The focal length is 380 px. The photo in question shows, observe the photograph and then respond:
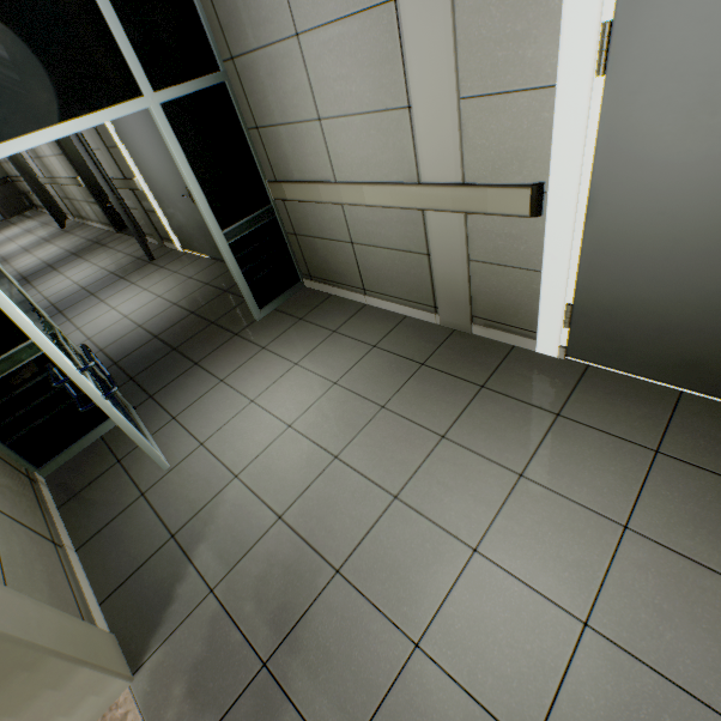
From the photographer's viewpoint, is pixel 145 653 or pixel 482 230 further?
pixel 482 230

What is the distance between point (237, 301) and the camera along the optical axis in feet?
14.9

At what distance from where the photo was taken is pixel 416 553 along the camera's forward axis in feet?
6.45

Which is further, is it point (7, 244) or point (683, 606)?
point (7, 244)

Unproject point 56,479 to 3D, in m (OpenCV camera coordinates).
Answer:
(-2.40, 0.94, 2.99)

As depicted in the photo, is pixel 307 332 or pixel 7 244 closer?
pixel 307 332

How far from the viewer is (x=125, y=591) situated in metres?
2.17

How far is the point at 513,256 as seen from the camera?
2485 millimetres

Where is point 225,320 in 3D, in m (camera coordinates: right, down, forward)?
(-1.51, -0.45, 4.26)

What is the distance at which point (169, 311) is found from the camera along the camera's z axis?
477 centimetres

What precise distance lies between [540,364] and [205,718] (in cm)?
268

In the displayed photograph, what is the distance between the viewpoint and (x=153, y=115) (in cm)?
287

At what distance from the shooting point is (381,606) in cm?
182

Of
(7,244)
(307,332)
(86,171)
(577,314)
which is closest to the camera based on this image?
(577,314)

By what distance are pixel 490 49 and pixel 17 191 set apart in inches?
724

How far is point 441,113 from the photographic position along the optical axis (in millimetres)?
2182

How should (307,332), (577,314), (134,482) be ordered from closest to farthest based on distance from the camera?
(577,314) < (134,482) < (307,332)

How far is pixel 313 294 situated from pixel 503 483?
2856 mm

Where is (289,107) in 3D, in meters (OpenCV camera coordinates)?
(-0.55, -1.94, 2.92)

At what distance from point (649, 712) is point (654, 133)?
225cm

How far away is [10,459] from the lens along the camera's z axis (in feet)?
9.18

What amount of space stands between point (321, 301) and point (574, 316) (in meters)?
2.43

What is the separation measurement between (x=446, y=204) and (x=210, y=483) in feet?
8.02
